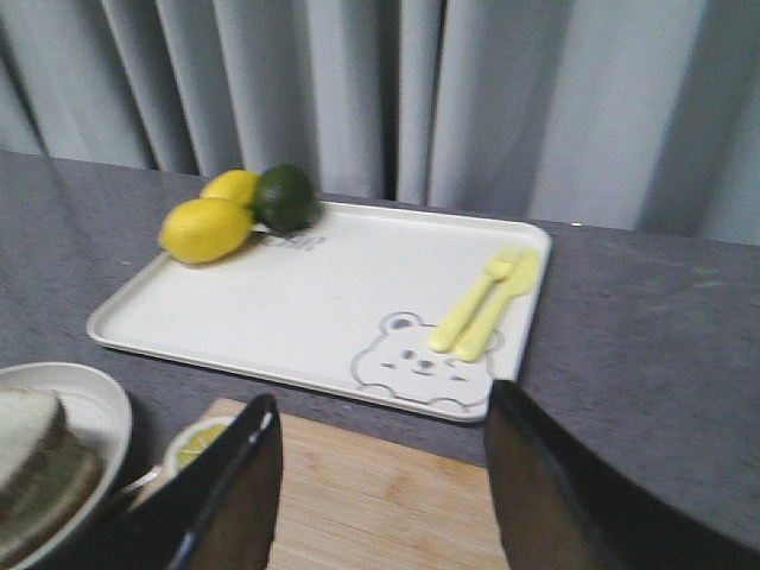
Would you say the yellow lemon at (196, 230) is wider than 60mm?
yes
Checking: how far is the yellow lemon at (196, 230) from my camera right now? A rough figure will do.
The yellow lemon at (196, 230) lies at roughly 572mm from the camera.
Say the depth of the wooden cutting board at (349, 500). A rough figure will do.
From the lens, the wooden cutting board at (349, 500) is about 358mm away.
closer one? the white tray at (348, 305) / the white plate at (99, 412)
Depth-wise, of the white tray at (348, 305) and the white plate at (99, 412), the nearer is the white plate.
